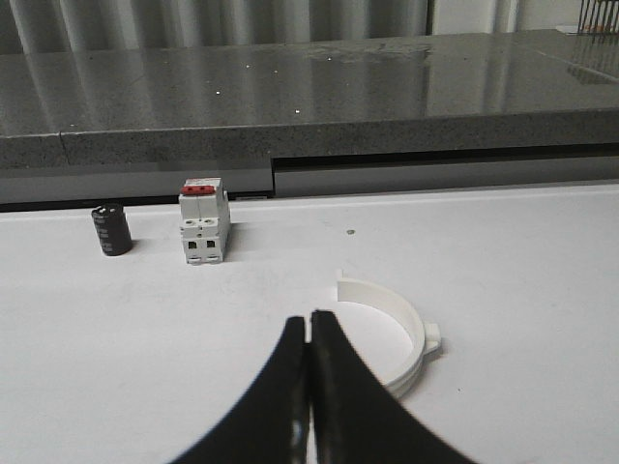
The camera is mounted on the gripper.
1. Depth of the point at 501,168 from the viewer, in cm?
58.2 centimetres
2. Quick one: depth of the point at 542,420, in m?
0.296 metres
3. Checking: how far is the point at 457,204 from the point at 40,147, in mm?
476 millimetres
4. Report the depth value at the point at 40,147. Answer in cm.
53.4 centimetres
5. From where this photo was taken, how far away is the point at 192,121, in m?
0.551 metres
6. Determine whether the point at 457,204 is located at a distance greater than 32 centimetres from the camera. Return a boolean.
True
